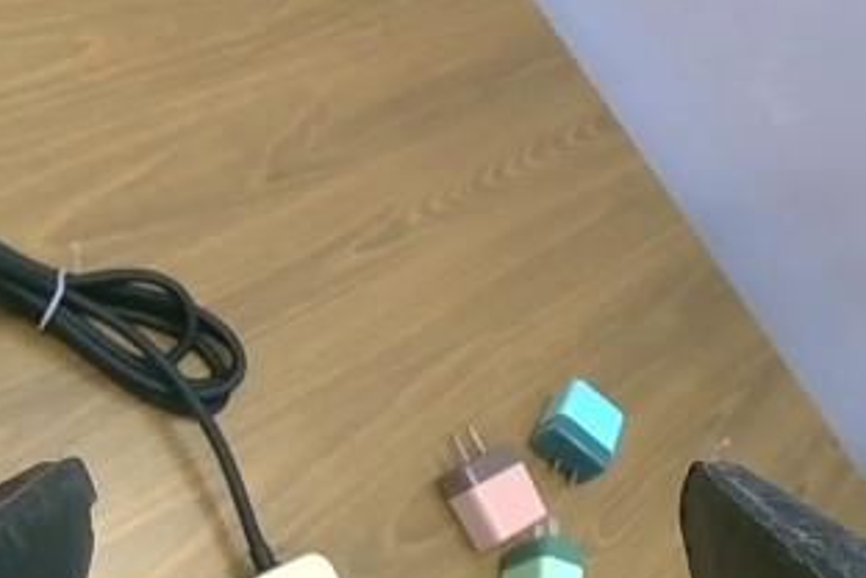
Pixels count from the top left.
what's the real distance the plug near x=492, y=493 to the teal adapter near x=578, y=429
Around 79 millimeters.

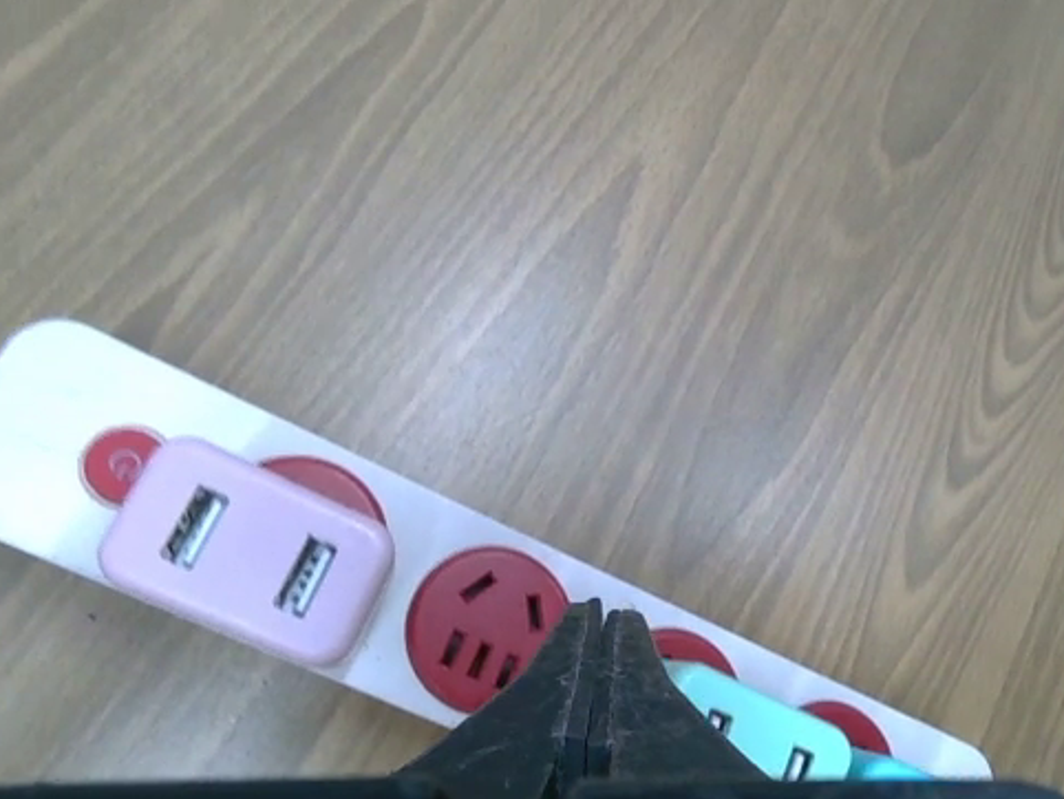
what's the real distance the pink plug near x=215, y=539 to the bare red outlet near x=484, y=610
Around 66 millimeters.

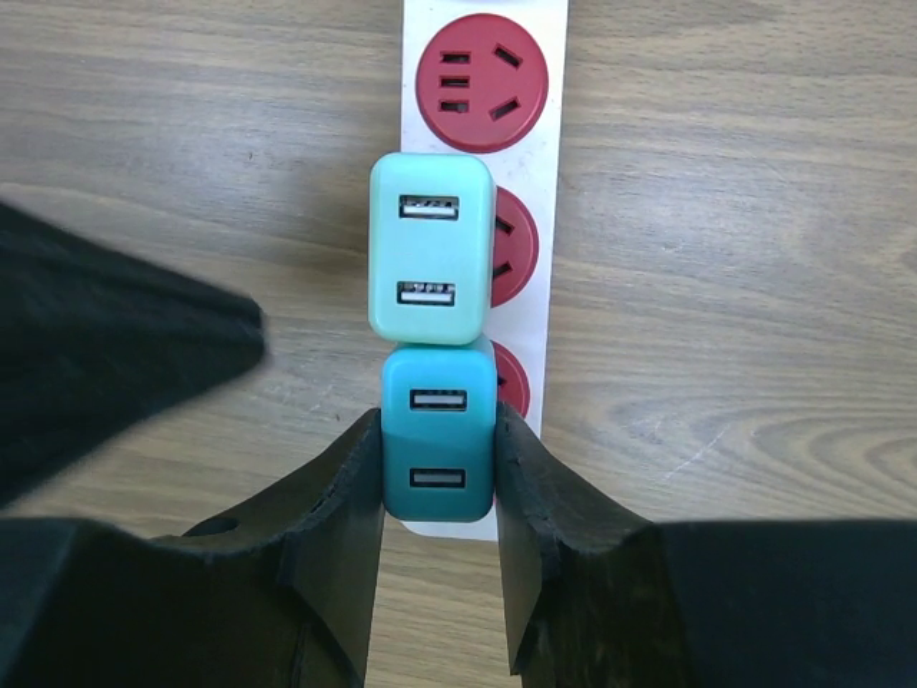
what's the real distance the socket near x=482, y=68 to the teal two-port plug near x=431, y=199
Around 54 millimeters.

